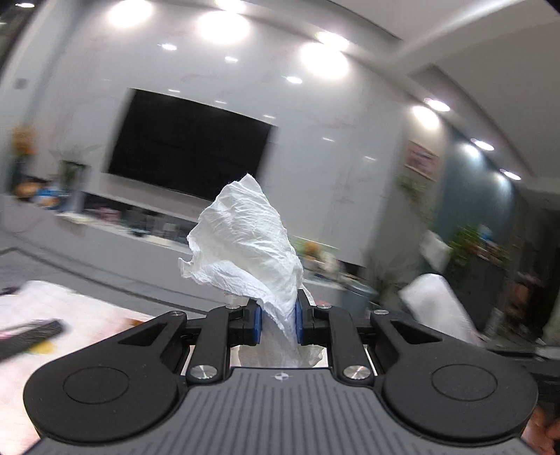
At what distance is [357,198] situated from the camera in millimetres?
2184

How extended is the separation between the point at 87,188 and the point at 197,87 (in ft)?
3.80

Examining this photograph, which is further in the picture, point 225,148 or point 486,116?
point 486,116

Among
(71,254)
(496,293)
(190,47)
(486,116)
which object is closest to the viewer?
(71,254)

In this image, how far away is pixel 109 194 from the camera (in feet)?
5.53

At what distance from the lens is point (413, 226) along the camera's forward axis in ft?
7.86

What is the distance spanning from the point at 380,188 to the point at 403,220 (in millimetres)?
419

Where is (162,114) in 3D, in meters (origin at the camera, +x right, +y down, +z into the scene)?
(-0.841, -0.858, 1.597)

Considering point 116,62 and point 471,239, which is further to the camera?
point 471,239

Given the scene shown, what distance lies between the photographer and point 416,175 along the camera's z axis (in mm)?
2320

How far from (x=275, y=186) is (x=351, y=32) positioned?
1.52 m

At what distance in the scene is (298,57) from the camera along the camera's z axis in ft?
6.05

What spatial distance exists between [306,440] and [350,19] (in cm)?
257.4

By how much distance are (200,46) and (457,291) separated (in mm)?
3487

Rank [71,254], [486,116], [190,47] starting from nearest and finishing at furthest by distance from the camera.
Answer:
[71,254]
[190,47]
[486,116]

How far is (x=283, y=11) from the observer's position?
153.0 centimetres

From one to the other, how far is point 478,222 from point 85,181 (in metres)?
4.21

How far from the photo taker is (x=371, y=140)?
213.0cm

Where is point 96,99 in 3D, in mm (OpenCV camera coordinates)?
(-1471, -1086, 1501)

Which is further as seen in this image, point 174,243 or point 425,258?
point 425,258

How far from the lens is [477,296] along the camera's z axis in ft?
8.31

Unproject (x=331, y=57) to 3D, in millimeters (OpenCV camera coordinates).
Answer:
(442, -1570, 1906)

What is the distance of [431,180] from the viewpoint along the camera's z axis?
2381mm
